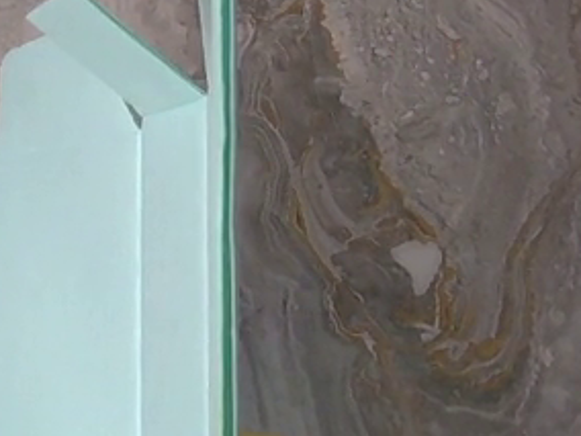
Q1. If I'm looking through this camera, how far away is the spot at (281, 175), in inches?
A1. about 13.6 inches

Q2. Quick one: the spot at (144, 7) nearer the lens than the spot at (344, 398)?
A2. no

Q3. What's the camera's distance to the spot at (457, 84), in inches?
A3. about 13.5 inches

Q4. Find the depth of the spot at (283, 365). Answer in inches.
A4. about 12.6 inches

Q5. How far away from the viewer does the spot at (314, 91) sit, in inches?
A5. about 14.0 inches

